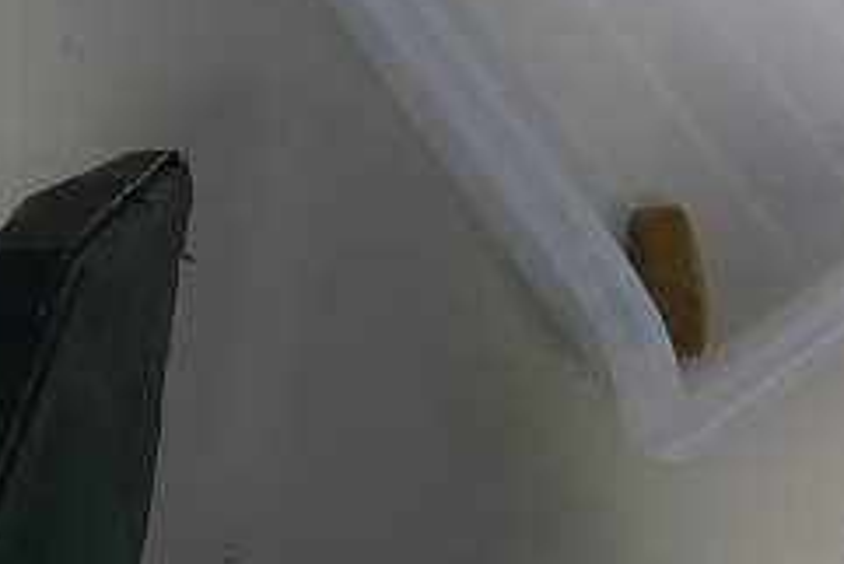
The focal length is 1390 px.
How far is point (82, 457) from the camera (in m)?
0.096
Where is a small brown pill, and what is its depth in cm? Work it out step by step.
Pixel: (663, 250)
Edges: (651, 208), (688, 354)
Apparent size = √((688 - 651)² + (354 - 208)²) = 151 px
True size ≈ 1.9 cm
Depth = focal length × true size / apparent size = 1390 × 1.9 / 151 = 17.5 cm
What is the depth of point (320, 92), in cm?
18.8
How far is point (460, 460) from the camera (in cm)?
16.9
